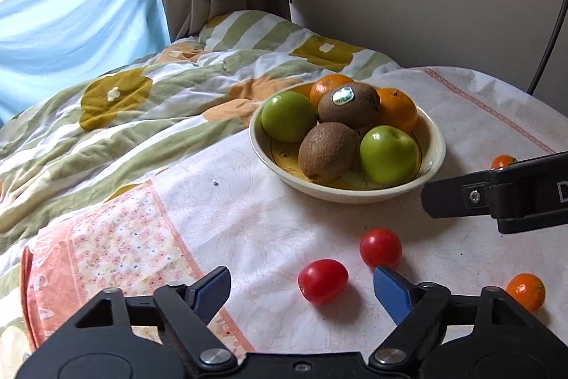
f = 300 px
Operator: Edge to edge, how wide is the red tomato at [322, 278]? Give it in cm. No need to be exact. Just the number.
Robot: 3
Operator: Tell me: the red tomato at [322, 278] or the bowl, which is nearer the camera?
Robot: red tomato
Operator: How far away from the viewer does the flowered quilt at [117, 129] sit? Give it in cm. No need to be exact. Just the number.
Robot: 63
